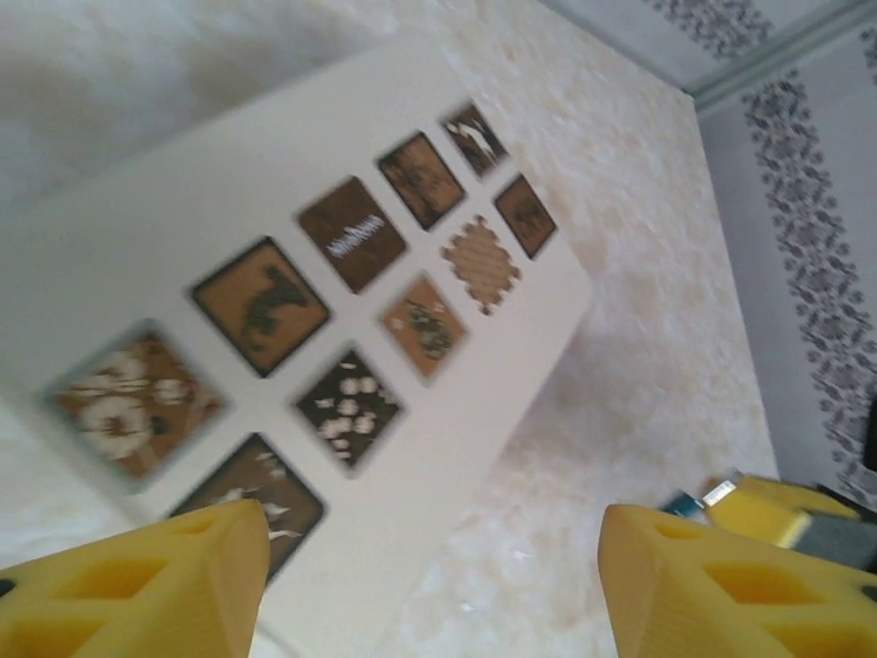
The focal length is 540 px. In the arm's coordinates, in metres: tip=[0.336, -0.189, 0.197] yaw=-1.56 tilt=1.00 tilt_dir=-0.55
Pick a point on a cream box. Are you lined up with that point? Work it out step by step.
Cream box: at (274, 204)
Where the gripper would land if lowered straight down: (230, 524)
Error right in the picture ~ 0.000 m
Error up in the picture ~ 0.113 m
Picture right, in the arm's axes = (cos(yaw), sin(yaw)) = (cos(-1.56), sin(-1.56)) = (0.011, -1.000)
Picture up, in the arm's axes = (-sin(yaw), cos(yaw)) = (1.000, 0.011)
Move = error right * picture right + error up * picture up = 0.000 * (0.011, -1.000) + 0.113 * (1.000, 0.011) = (0.113, 0.001) m
Target = tip + move = (0.336, -0.189) + (0.113, 0.001) = (0.449, -0.188) m
Length of the move = sqrt(0.113**2 + 0.001**2) = 0.113 m
Lined up (within 0.02 m)? 0.113 >= 0.02, so no
